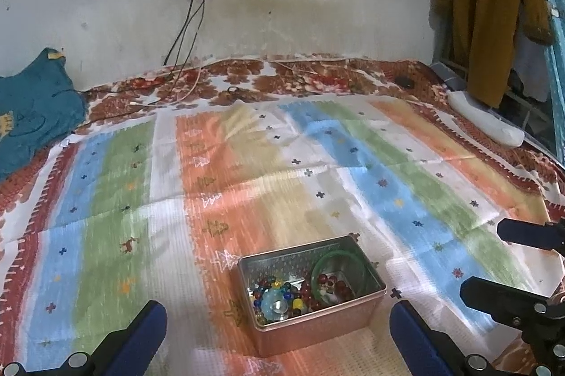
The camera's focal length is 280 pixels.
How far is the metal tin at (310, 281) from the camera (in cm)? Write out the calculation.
True size ~ 11.2 cm
Edges: (302, 245), (324, 340)
Apparent size = sqrt((324 - 302)**2 + (340 - 245)**2) = 98 px
Depth = focal length * true size / apparent size = 280 * 11.2 / 98 = 32.0 cm
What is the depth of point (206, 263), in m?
0.37
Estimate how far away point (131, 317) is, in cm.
29.3
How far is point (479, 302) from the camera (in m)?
0.11
